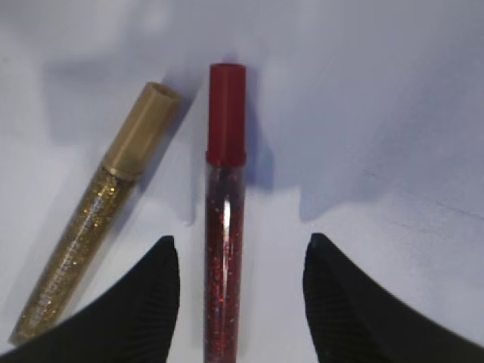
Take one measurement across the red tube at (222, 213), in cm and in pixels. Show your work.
True size ≈ 1.3 cm
Opposite edges: (205, 213), (242, 213)
Size in the image = 242 - 205 = 37 px
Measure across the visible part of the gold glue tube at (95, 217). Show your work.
True size ≈ 1.3 cm
Opposite edges: (76, 207), (110, 226)
Size in the image = √((110 - 76)² + (226 - 207)²) = 39 px
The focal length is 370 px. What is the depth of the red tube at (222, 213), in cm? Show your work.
Depth = focal length · true size / size in the image = 370 · 1.3 / 37 = 13.0 cm
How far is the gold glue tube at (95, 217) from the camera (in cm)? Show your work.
Depth = focal length · true size / size in the image = 370 · 1.3 / 39 = 12.3 cm
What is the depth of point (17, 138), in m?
0.134
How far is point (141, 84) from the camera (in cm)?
12.6
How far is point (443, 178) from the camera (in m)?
0.135
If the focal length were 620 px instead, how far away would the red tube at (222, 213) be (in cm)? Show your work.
Depth = focal length · true size / size in the image = 620 · 1.3 / 37 = 21.8 cm
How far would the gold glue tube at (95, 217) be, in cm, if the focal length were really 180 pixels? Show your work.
Depth = focal length · true size / size in the image = 180 · 1.3 / 39 = 6.0 cm
